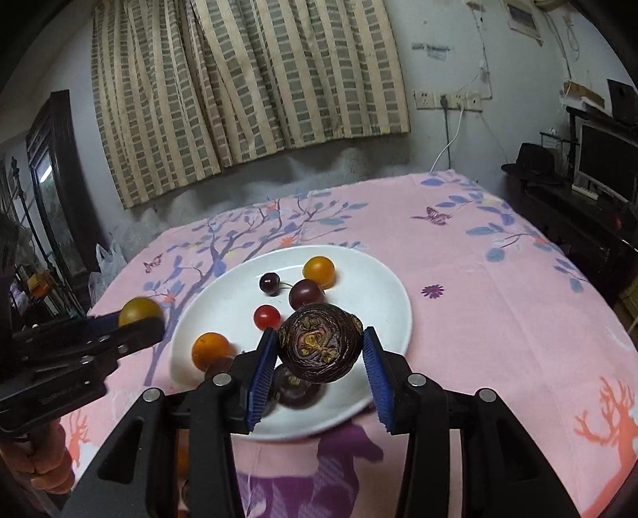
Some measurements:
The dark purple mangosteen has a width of 4.3 cm.
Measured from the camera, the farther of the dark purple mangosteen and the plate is the plate.
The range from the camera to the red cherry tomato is 24.7 cm.
